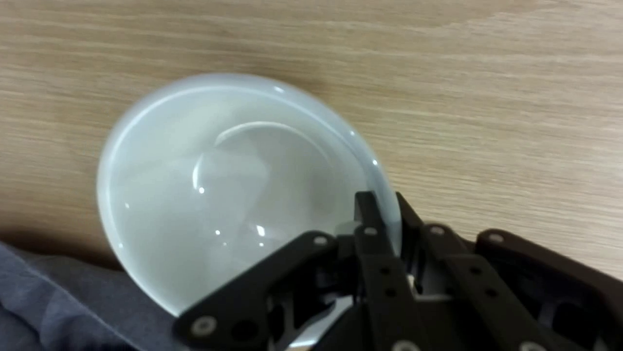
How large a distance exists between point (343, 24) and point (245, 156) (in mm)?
82

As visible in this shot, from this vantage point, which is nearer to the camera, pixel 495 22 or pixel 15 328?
pixel 495 22

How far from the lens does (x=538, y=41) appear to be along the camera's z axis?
0.524ft

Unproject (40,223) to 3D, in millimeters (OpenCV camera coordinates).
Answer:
(-188, 33, 245)

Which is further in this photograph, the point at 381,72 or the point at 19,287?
the point at 19,287

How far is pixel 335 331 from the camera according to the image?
0.279 feet

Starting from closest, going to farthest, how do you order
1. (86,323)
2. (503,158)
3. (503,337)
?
(503,337) < (503,158) < (86,323)

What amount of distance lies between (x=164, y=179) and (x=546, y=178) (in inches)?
7.54

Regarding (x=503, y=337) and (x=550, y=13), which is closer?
(x=503, y=337)

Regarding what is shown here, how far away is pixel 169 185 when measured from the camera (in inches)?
6.86

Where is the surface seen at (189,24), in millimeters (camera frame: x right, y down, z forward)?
(-62, -75, 178)

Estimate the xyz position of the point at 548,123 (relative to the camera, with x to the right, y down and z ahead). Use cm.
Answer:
(11.3, -2.5, 17.3)

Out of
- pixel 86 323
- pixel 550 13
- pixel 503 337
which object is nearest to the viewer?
pixel 503 337

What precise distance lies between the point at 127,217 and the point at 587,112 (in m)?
0.22

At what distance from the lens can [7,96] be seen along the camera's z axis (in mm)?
209

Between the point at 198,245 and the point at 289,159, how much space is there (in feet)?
0.21

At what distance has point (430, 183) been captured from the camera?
0.19 meters

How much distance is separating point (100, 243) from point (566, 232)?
290mm

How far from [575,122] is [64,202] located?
299 mm

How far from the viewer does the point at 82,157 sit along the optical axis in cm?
21.9

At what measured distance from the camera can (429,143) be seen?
18.5cm

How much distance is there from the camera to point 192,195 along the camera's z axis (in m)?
0.18

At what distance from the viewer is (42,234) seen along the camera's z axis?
249mm
